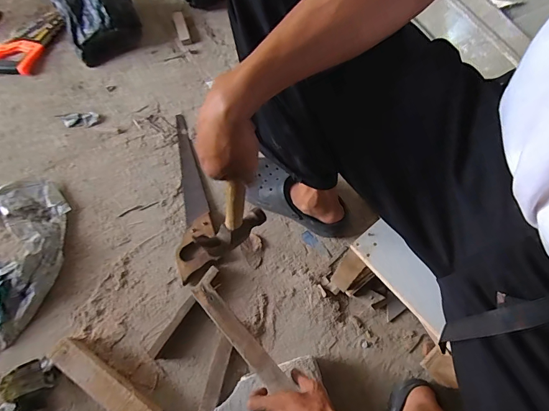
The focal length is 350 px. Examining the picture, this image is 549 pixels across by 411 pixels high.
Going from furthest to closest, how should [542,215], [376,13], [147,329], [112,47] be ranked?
[112,47] → [147,329] → [376,13] → [542,215]

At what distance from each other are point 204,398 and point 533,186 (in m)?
0.657

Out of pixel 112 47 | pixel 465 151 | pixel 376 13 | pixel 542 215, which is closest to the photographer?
pixel 542 215

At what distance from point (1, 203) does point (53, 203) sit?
0.325ft

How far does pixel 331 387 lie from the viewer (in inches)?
26.54

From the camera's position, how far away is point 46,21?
1.081 metres

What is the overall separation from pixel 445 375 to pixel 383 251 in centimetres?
24.3

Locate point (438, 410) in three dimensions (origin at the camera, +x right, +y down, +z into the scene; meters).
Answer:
(0.267, 0.333, 0.516)

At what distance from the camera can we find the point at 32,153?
3.116 ft

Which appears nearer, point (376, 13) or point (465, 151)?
point (376, 13)

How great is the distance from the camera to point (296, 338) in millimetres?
711

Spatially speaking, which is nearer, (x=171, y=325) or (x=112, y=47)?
(x=171, y=325)

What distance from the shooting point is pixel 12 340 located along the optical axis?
2.521 ft

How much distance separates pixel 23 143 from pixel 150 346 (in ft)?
1.962

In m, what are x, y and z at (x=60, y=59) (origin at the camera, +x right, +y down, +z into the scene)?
(-0.543, -0.373, 1.041)

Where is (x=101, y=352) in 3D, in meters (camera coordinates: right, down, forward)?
(-0.343, 0.302, 0.742)

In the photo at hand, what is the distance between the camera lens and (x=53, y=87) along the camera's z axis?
1.013 meters

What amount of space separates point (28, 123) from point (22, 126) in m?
0.018

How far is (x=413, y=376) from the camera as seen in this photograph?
64.6cm

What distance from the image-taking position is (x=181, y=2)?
3.613 ft

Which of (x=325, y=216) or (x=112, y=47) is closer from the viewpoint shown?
(x=325, y=216)

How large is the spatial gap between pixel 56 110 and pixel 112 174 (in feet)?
0.785

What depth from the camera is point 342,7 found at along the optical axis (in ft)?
1.088
